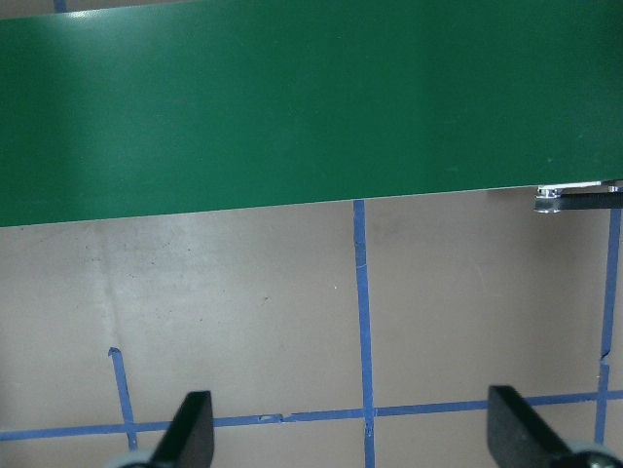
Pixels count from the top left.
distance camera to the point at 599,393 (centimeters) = 45
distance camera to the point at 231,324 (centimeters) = 44
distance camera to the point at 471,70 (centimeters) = 32
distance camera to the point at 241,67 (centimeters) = 33
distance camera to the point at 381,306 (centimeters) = 44
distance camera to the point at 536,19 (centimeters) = 31
